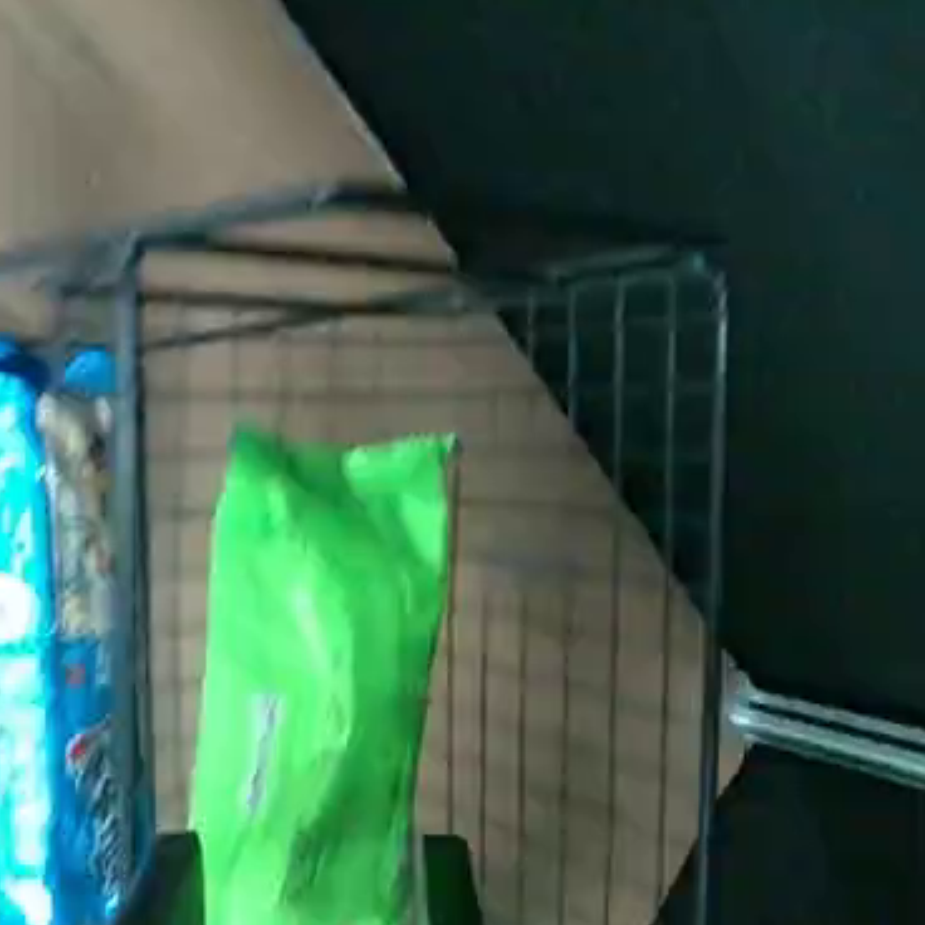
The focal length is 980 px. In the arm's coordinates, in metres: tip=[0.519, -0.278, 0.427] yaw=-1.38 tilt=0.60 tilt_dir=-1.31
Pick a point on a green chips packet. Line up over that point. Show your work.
Green chips packet: pixel (320, 700)
Going straight down, the gripper lands at: (190, 792)
Gap right in the picture ≈ 0.019 m
Gap up in the picture ≈ 0.021 m
Picture right, in the arm's axes = (cos(yaw), sin(yaw)) = (cos(-1.38), sin(-1.38)) = (0.190, -0.982)
Picture up, in the arm's axes = (-sin(yaw), cos(yaw)) = (0.982, 0.190)
Move = gap right × picture right + gap up × picture up = 0.019 × (0.190, -0.982) + 0.021 × (0.982, 0.190) = (0.024, -0.015) m
Target = tip + move = (0.519, -0.278) + (0.024, -0.015) = (0.543, -0.293) m
Distance to move = √(0.024² + (-0.015)²) = 0.028 m
Lined up to begin with (within 0.02 m)? 0.028 ≥ 0.02, so no
